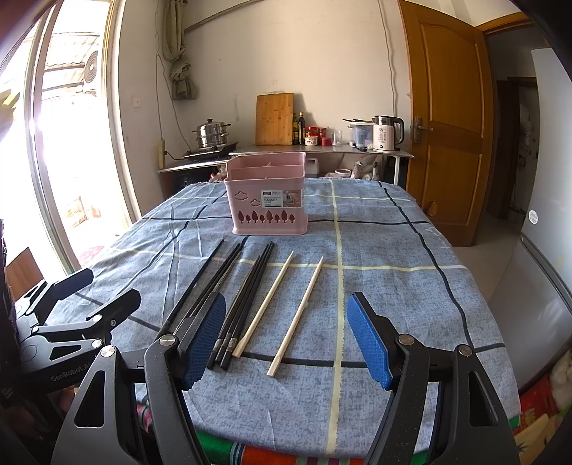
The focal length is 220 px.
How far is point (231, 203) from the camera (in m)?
0.407
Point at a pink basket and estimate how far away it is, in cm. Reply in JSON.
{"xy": [265, 184], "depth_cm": 37.6}
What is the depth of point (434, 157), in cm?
120.5
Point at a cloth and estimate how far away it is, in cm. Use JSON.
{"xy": [322, 406], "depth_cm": 15.0}
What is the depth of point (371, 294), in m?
0.266
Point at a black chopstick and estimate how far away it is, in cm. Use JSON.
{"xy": [239, 320], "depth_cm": 24.5}
